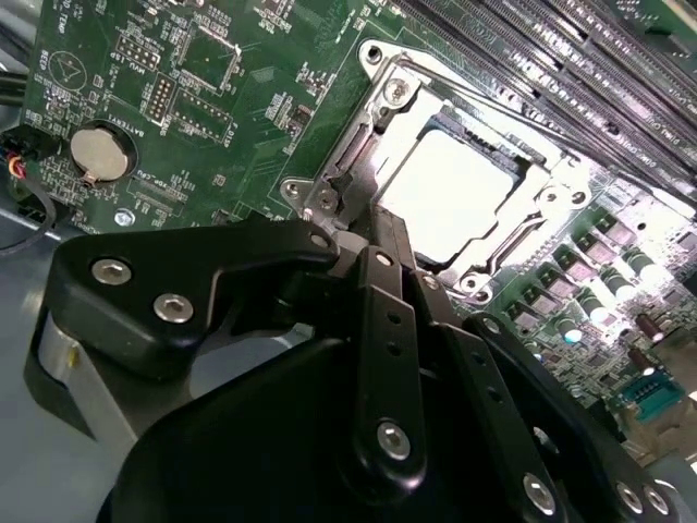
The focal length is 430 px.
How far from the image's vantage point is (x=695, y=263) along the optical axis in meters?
0.18

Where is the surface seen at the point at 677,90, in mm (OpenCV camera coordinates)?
(111, -56, 143)

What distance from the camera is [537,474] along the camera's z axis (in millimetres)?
71

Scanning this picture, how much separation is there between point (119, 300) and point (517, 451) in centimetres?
7.2

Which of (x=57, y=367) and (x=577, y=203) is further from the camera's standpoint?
(x=577, y=203)

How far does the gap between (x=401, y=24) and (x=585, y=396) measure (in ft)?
0.68

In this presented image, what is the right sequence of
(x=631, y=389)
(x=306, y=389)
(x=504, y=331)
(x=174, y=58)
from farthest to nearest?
(x=631, y=389) > (x=174, y=58) > (x=504, y=331) > (x=306, y=389)

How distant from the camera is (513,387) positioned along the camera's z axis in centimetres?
10.7

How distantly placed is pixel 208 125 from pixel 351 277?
3.28 inches

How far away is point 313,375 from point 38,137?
14.3cm

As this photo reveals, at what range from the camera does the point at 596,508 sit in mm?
79

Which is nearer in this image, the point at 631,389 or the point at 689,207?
the point at 689,207

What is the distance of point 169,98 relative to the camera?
150mm

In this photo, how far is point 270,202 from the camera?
0.560 ft

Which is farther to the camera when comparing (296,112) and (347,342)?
(296,112)

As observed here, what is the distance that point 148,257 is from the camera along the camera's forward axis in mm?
82

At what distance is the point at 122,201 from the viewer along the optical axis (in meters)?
0.17

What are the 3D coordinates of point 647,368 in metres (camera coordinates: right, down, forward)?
(0.140, 0.052, 0.199)

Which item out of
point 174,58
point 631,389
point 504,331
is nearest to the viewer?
point 504,331

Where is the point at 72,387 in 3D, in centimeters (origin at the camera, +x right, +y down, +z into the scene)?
(-4.9, 2.3, 7.6)

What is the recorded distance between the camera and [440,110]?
14.6 centimetres

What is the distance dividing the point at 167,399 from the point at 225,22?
0.12 metres
